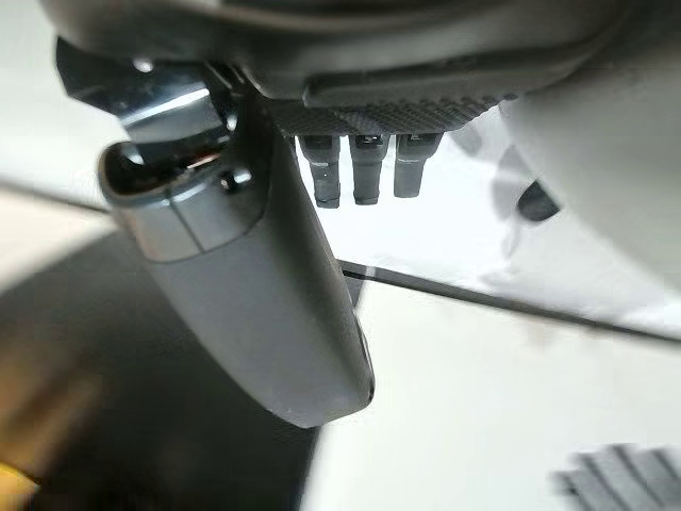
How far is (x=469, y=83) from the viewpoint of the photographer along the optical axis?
65 millimetres

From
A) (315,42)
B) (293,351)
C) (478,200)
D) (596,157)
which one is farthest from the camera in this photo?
(478,200)

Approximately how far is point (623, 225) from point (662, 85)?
0.04 metres

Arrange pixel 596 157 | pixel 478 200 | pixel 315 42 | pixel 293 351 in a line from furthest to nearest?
1. pixel 478 200
2. pixel 596 157
3. pixel 293 351
4. pixel 315 42

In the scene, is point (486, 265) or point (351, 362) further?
point (486, 265)

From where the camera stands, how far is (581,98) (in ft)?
0.34

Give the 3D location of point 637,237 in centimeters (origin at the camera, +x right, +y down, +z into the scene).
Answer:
(8.4, -0.8, 9.1)

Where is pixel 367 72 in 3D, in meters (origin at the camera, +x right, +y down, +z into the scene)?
(0.005, -0.036, 0.060)

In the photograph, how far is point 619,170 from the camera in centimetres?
9.5

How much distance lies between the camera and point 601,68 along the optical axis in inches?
3.68

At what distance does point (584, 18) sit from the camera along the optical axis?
0.05m

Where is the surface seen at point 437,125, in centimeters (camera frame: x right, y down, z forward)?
(2.8, -3.9, 9.1)

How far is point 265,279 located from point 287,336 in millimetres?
16

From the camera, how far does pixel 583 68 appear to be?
9.9cm

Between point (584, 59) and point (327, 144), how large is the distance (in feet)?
0.33

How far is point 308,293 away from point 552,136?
115 millimetres

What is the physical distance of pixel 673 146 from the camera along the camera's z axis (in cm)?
7.8

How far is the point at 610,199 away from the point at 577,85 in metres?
0.04

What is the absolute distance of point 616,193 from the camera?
9.8 centimetres

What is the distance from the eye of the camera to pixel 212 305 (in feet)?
0.21

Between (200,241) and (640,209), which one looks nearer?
(200,241)

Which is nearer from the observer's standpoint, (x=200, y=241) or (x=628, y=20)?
(x=200, y=241)

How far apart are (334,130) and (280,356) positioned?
0.222 feet
